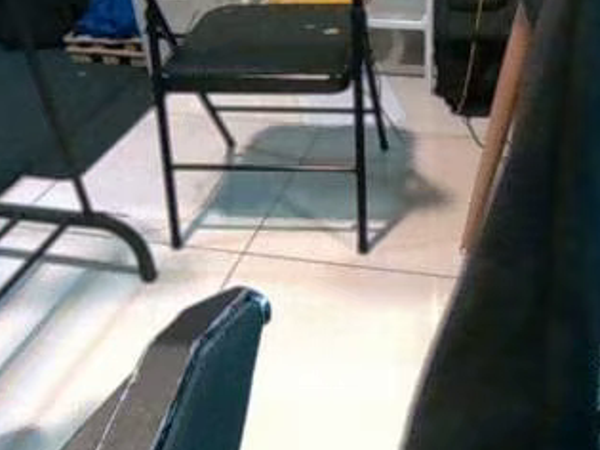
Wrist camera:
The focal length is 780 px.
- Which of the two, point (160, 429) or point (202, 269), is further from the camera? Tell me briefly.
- Point (202, 269) is deeper.
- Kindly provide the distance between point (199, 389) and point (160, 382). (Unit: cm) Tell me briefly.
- Estimated: 0.4 centimeters.
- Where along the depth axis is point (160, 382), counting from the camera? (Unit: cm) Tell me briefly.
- 8.7 centimeters from the camera.
